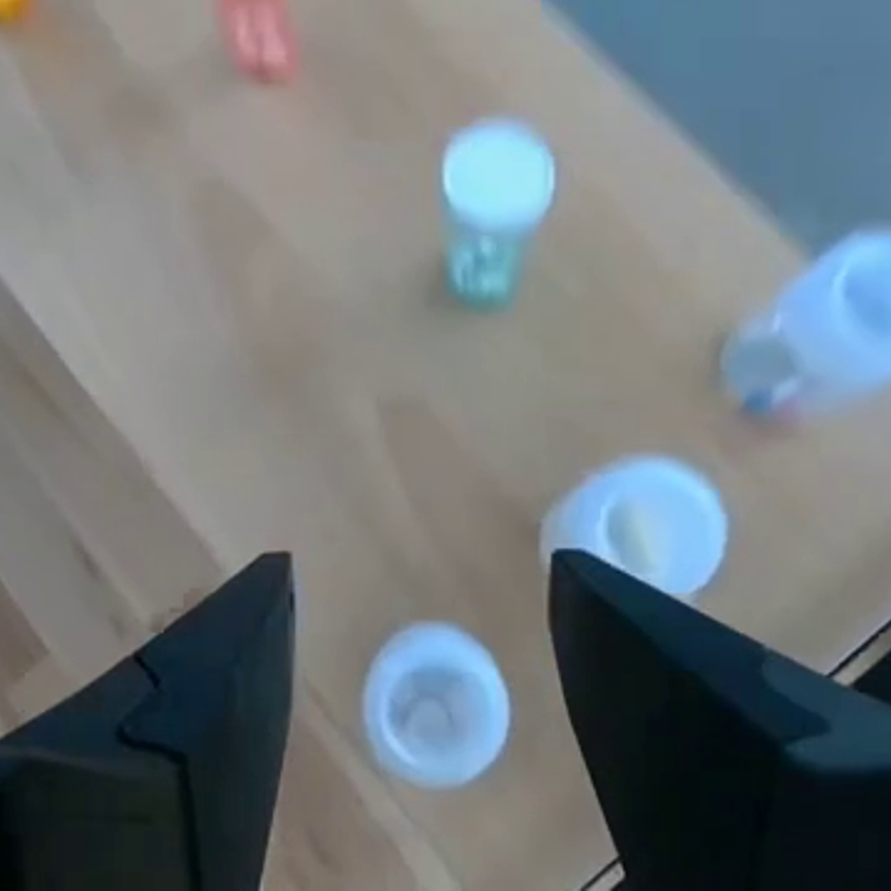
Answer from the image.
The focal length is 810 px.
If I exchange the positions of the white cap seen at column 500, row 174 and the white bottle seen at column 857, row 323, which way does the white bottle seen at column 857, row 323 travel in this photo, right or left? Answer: left
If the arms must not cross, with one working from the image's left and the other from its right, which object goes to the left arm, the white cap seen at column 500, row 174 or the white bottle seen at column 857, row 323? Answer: the white cap
